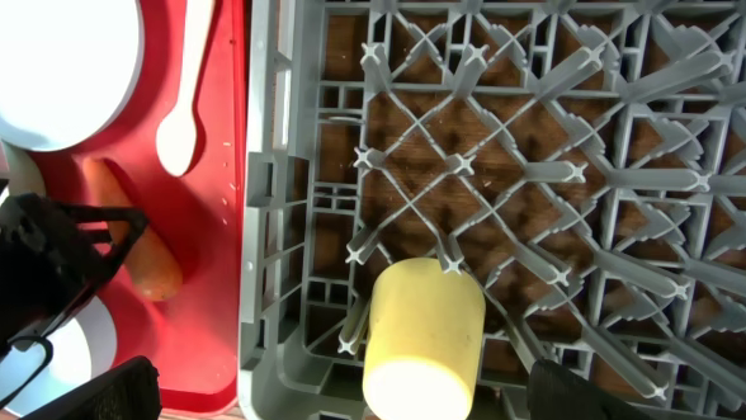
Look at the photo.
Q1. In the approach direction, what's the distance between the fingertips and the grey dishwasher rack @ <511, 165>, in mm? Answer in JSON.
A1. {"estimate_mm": 205}

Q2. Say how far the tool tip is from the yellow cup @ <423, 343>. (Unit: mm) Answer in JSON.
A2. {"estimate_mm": 124}

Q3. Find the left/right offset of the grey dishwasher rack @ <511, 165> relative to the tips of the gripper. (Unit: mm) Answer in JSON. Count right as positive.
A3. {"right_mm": 117}

